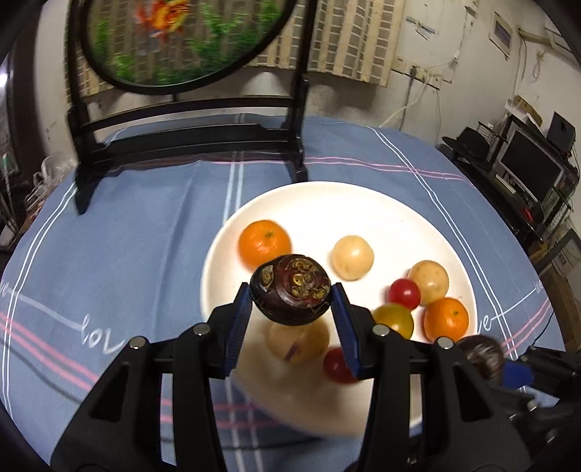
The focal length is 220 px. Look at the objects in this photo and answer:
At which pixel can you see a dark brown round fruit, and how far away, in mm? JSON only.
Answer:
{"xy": [290, 285], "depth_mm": 107}

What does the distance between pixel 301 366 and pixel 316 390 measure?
0.073ft

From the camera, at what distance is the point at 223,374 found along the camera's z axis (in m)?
0.062

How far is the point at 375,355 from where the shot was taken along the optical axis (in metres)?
0.066

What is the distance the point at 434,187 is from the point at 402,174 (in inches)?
2.64

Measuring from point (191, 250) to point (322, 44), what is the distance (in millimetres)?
886

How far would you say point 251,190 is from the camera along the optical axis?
28.9 centimetres

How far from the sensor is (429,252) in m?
0.220

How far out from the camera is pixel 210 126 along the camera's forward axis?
28.3 centimetres

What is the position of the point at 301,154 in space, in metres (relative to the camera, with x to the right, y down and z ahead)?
(0.016, -0.103, 0.291)

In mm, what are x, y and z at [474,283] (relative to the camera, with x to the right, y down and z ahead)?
(234, 68, 206)

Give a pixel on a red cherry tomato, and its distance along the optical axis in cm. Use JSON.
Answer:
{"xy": [403, 293], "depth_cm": 16.7}

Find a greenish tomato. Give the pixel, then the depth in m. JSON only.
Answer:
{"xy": [393, 320], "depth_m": 0.137}

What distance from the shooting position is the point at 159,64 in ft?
0.626

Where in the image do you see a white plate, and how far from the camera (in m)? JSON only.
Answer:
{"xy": [326, 202], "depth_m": 0.252}

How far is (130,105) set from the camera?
0.701 m

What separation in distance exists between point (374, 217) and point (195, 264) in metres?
0.202

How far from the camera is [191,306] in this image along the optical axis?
0.167m

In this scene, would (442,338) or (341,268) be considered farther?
(341,268)

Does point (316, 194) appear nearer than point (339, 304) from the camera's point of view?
No

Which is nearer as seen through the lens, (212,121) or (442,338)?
(442,338)

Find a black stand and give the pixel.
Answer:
[181,39]
